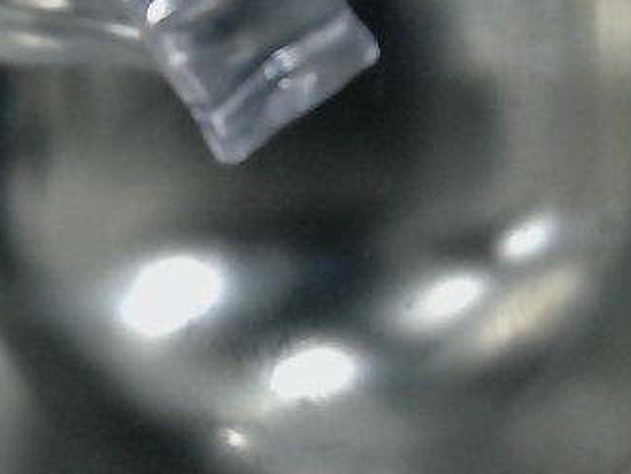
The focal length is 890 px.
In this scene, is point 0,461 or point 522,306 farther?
point 522,306

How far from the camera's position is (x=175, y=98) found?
5.19 inches

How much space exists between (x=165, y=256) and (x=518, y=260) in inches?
2.16

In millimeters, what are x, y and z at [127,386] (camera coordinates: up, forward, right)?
(-21, 124, -27)

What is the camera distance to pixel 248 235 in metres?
0.134

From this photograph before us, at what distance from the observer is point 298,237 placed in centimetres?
13.6

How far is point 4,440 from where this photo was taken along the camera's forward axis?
0.116 m

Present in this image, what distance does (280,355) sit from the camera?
0.130m

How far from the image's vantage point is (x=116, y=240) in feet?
0.425

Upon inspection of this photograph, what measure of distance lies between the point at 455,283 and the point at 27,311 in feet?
0.212

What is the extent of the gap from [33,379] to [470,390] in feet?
0.209

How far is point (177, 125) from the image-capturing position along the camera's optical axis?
0.434ft

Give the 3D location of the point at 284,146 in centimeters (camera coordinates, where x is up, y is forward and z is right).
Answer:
(1.4, 13.6, -0.5)

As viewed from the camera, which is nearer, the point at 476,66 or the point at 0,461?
the point at 0,461

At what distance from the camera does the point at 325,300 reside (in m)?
0.134

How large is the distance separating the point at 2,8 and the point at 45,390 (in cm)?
5.6

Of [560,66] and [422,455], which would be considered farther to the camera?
[560,66]

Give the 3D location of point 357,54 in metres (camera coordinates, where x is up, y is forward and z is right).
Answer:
(0.027, 0.136, 0.006)

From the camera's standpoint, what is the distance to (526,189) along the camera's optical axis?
14.5 centimetres

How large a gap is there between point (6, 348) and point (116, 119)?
0.123 feet
